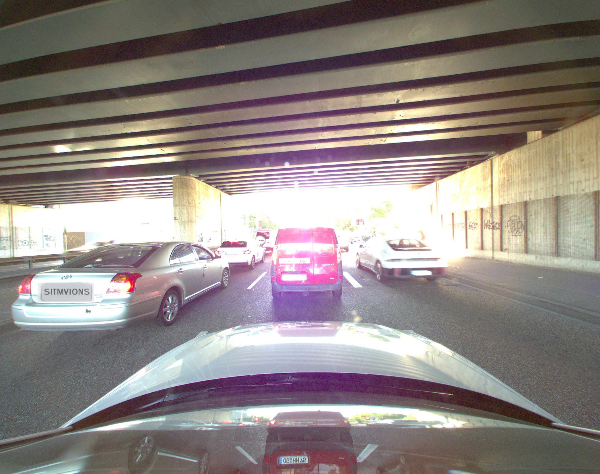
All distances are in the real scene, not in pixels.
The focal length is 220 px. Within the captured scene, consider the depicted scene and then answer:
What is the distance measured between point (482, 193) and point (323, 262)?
1017 centimetres

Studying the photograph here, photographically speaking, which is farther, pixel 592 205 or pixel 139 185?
pixel 139 185

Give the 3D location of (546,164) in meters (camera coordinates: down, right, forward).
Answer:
(-2.45, 8.51, 7.88)

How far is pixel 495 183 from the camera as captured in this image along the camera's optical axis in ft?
33.1

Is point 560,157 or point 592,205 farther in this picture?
point 560,157

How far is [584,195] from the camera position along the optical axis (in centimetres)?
683

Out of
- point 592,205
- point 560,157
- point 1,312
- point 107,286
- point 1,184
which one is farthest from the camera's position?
point 1,184

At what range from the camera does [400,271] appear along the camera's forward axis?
627 cm

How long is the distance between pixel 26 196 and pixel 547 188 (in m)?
33.6

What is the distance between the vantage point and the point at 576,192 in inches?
276

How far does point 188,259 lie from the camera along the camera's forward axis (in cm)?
487

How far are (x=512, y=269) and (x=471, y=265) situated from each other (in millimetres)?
1308

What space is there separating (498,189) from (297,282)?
10405 millimetres

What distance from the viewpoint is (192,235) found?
12.6m

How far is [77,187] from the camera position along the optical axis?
1564 centimetres

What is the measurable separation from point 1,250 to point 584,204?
3644 centimetres

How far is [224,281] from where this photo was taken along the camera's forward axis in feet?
21.7

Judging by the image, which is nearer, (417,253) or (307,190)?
(417,253)

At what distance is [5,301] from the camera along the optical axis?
4.95m

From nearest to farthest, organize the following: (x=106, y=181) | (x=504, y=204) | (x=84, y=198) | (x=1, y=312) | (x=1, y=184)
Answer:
(x=1, y=312), (x=504, y=204), (x=106, y=181), (x=1, y=184), (x=84, y=198)

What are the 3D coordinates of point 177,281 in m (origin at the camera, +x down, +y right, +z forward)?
(0.81, -2.29, 4.05)

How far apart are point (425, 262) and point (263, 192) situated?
15.6m

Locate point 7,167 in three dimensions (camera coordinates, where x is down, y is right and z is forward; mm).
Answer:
(-3314, -14704, 11119)
